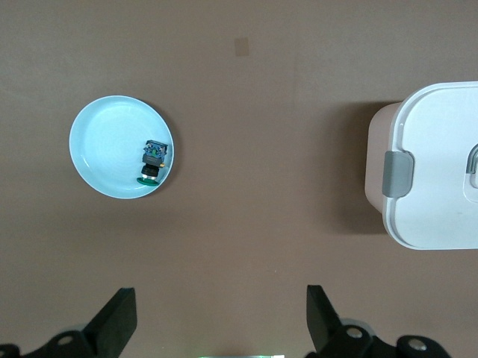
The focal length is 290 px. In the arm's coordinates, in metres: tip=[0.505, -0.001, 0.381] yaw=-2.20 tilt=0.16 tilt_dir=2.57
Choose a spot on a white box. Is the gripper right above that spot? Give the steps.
White box: pixel (441, 165)
Where the gripper would land: (233, 165)
Gap right in the image ~ 0.286 m
Gap up in the image ~ 0.022 m
Image right, in the arm's axes = (cos(yaw), sin(yaw)) = (cos(-2.20), sin(-2.20)) = (-0.589, -0.808)
Image up, in the arm's axes = (-sin(yaw), cos(yaw)) = (0.808, -0.589)
Move = gap right * image right + gap up * image up = 0.286 * (-0.589, -0.808) + 0.022 * (0.808, -0.589) = (-0.151, -0.244) m
Goal = tip + move = (0.505, -0.001) + (-0.151, -0.244) = (0.354, -0.245) m
Distance to move = sqrt((-0.151)**2 + (-0.244)**2) = 0.287 m
Lined up (within 0.02 m)? 0.287 >= 0.02, so no
